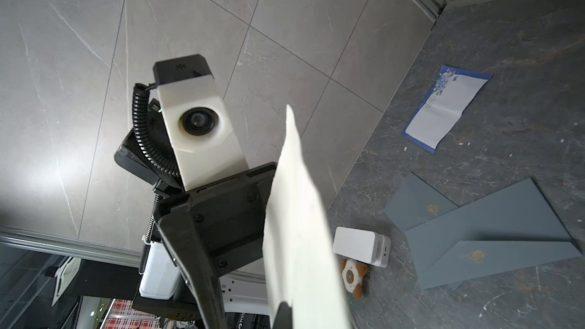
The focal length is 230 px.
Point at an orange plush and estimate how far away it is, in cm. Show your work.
Pixel: (353, 269)
Edge pixels: (349, 291), (355, 261)
Size in pixels = √((355 − 349)² + (291 − 261)²) = 31 px
Physical size ≈ 7.0 cm
Depth = focal length × physical size / size in pixels = 230 × 7.0 / 31 = 51.9 cm
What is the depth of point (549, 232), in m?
0.315
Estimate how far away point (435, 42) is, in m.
0.591
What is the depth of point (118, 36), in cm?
51.2
